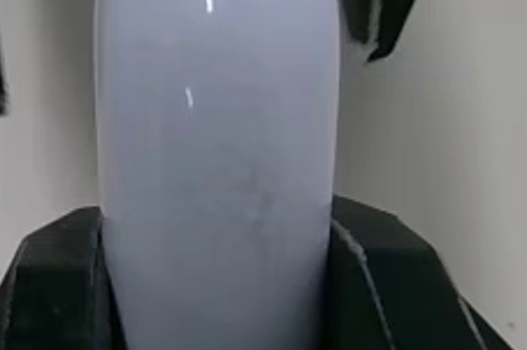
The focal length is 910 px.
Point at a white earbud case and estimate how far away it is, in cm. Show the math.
Position in the image: (219, 161)
Edge pixels: (98, 155), (333, 155)
Size in the image = 333 - 98 = 235 px
Physical size ≈ 2.0 cm
Distance = focal length · physical size / size in the image = 910 · 2.0 / 235 = 7.7 cm
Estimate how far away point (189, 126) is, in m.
0.073
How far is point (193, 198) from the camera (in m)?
0.074
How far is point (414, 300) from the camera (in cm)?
7.0
